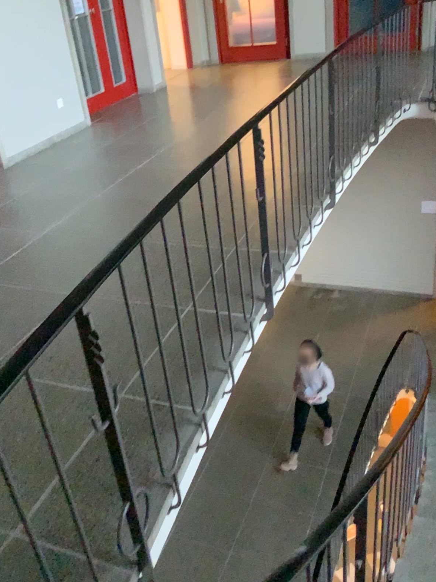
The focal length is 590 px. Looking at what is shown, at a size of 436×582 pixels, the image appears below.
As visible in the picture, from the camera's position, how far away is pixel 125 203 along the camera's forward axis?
421 cm

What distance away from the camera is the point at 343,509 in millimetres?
1881

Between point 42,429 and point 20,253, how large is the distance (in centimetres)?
175

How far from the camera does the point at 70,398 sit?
7.99 ft

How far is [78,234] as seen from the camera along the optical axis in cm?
386

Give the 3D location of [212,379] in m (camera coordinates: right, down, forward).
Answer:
(-0.02, 0.37, 2.49)

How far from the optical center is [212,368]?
2552mm

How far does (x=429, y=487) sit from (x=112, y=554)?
3.08 meters

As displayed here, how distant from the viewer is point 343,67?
3.89 m

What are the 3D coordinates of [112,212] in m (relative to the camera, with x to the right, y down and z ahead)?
(-0.74, -0.55, 4.11)

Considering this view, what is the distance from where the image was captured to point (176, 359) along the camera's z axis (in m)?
2.57

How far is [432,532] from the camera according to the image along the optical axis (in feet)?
11.7

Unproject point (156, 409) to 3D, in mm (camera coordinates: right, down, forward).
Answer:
(-236, 455, 2288)

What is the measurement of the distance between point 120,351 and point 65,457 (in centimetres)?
54

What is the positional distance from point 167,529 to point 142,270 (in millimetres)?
897

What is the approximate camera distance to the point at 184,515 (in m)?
2.19
